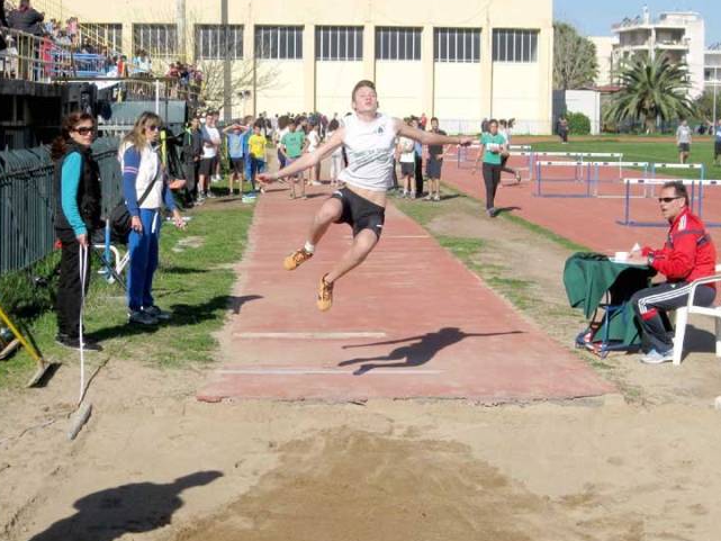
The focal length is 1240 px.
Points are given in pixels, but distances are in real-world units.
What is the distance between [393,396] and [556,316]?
13.3 feet

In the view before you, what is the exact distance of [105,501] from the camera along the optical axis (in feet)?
22.5

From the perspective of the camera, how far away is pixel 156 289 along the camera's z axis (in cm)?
1419

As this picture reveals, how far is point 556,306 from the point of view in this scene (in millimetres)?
13430

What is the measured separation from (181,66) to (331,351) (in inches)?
1176

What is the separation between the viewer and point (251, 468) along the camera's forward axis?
7.43 m

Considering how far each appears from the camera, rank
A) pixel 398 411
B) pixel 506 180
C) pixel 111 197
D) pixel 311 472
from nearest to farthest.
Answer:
1. pixel 311 472
2. pixel 398 411
3. pixel 111 197
4. pixel 506 180

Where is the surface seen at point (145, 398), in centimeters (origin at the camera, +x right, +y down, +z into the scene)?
(-156, 93, 907)

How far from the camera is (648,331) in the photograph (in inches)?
412

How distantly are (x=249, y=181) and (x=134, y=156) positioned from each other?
21.5 m

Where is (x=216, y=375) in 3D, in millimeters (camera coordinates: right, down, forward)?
(-1130, 821, 9778)

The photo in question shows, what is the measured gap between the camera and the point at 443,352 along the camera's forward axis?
1080 cm

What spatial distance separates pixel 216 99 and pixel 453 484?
185 feet

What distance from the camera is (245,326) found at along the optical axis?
1204 cm

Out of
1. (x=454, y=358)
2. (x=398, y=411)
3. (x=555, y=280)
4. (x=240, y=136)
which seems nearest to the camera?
(x=398, y=411)

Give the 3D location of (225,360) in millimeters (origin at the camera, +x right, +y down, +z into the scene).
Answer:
(-1123, 749, 10372)

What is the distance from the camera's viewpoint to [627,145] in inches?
2802

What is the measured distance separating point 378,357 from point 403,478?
3.45 meters

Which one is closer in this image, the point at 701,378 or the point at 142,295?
the point at 701,378

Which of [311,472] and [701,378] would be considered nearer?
[311,472]

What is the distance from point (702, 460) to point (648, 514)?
1.19m

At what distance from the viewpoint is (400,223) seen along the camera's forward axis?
23.5m
